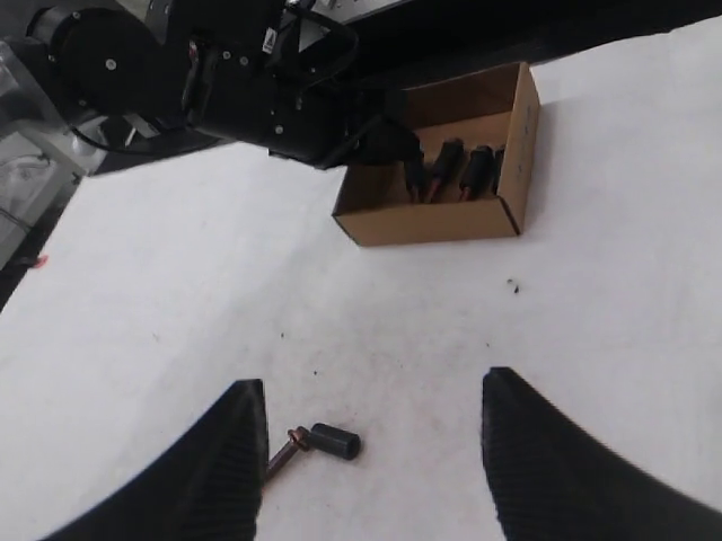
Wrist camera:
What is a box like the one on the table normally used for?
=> Holding or storing things
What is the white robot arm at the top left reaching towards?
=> The robot arm is black, not white, and it is reaching towards the box.
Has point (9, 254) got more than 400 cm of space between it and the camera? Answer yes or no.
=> No
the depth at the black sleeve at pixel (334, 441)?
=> Around 37.9 cm
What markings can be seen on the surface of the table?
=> The pale surface has small dark specks and marks scattered across it.
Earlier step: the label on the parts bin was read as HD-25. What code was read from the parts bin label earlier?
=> HD-25
